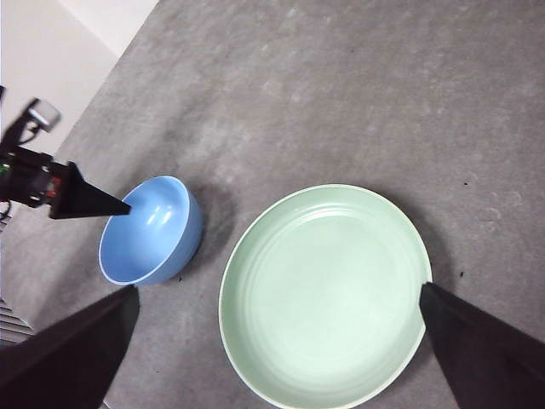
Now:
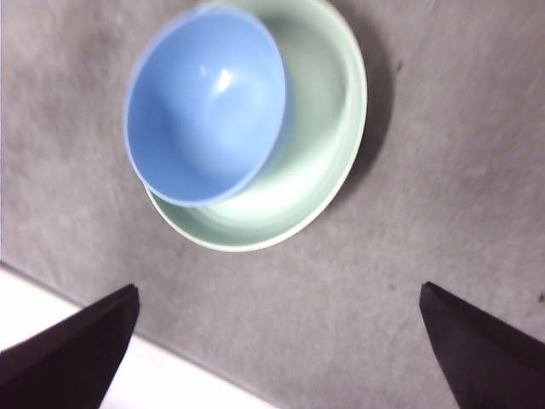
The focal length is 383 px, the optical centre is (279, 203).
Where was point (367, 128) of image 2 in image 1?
hidden
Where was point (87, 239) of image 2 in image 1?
[151, 359]
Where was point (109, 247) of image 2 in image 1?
[169, 373]
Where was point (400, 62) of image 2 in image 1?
[462, 270]
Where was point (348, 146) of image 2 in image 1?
[411, 334]
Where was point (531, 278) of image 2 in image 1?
out of view
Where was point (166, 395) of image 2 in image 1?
out of view
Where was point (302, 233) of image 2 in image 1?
[357, 407]
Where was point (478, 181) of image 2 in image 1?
hidden
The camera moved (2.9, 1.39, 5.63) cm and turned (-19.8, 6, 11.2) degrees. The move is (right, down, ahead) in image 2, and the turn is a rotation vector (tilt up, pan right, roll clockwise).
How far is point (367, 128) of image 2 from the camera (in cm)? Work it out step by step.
In image 1: hidden, so can't triangulate
Depth by eye ≈ 26.9 cm
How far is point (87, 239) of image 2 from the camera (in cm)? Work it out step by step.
In image 1: (151, 359)
Lens distortion: small
With the camera's turn undone = (151, 359) rotated by (19.8, -6, -11.2) degrees = (137, 246)
Disparity in x = 137 - 87 = 50 px
Pixels from centre = 137 - 279 = -142 px
Depth = (focal length * move right - pixels from centre * move ahead) / disparity = (383 * 2.9 - (-142) * 5.63) / 50 = (1110.7 - (-799.46)) / 50 = 1910.16 / 50 = 38.2 cm
